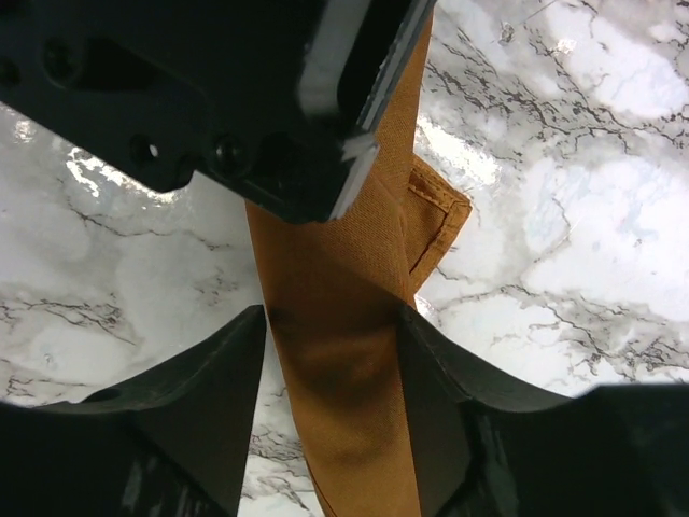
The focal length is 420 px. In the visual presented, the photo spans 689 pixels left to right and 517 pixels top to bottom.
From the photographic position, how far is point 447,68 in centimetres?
14.9

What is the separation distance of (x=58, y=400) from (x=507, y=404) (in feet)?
0.589

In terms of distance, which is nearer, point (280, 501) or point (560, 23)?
point (560, 23)

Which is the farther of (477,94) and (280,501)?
(280,501)

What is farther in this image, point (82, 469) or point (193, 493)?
point (193, 493)

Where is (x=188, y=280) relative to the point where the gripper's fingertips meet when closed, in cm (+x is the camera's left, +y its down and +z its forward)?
(5.4, -1.2, 1.2)

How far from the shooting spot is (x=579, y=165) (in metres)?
0.172

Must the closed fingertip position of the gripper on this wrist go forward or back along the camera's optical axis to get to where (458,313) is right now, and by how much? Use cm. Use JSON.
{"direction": "forward", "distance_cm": 3.9}

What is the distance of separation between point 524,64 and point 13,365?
0.224 m

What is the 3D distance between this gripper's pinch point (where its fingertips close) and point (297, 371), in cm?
2.4

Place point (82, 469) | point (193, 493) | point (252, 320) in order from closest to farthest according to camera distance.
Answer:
point (82, 469) < point (193, 493) < point (252, 320)

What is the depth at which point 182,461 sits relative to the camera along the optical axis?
0.076 m

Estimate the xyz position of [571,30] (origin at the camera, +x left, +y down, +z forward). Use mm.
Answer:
(-81, -83, 151)

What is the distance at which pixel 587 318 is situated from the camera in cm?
20.2

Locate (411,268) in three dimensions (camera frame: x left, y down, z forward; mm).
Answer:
(-26, 3, 170)

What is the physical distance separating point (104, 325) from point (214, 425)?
0.307ft

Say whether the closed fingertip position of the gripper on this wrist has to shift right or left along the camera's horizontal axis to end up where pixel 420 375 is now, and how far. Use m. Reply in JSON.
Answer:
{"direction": "right", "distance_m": 0.025}

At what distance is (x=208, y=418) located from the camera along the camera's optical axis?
9.0 cm

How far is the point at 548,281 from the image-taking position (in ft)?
0.623

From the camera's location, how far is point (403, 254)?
149 mm

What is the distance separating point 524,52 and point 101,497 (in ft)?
0.569

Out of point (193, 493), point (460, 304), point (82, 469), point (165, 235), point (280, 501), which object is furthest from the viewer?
point (280, 501)

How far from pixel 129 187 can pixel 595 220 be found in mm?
187

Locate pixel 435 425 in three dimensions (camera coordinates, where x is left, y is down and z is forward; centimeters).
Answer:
(-1.9, 3.5, 9.0)

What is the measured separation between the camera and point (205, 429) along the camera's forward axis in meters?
0.088

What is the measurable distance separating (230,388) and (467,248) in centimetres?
11.3

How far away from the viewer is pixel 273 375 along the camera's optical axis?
18.3cm
